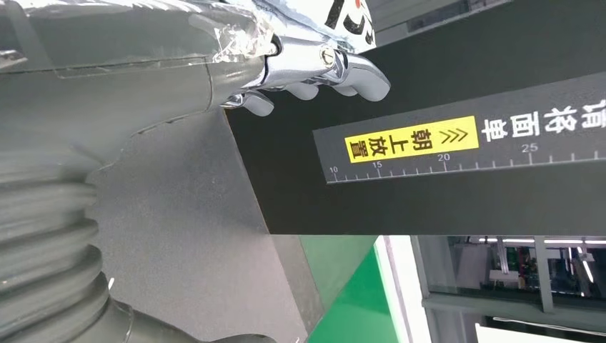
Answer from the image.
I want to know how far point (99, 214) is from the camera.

Around 19.9 centimetres.

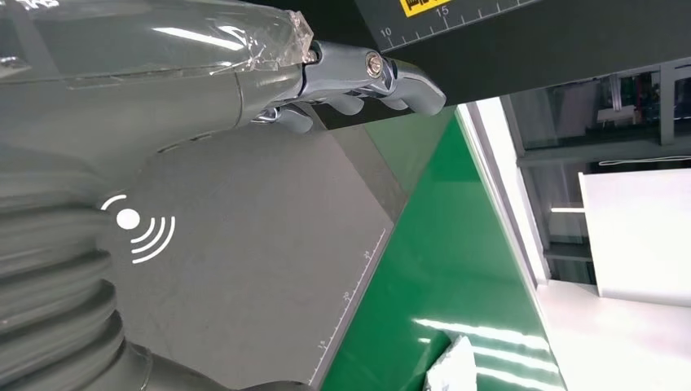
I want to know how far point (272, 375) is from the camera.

Around 27.8 centimetres.

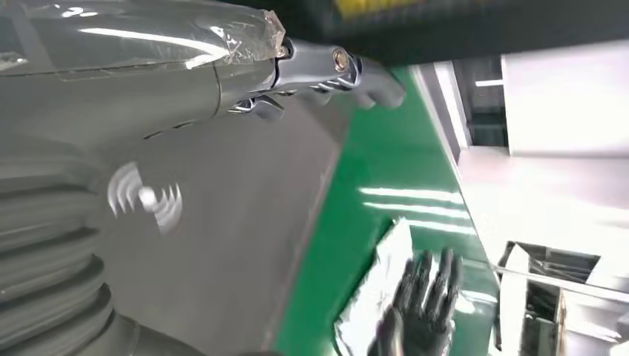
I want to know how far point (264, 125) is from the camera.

Around 36.2 centimetres.

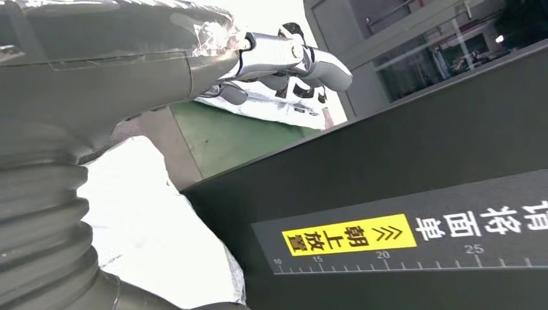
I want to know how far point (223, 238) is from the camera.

Around 25.4 centimetres.

